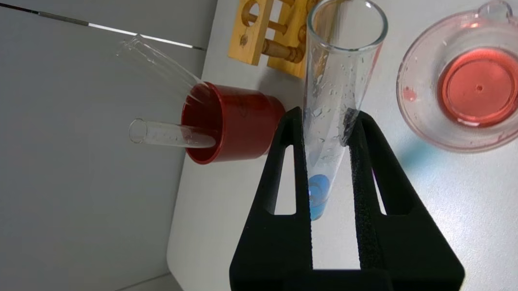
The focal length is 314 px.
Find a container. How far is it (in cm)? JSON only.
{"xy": [417, 102], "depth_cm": 25.0}
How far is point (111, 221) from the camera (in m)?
0.47
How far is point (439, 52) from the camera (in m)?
0.24
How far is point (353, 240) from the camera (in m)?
0.29
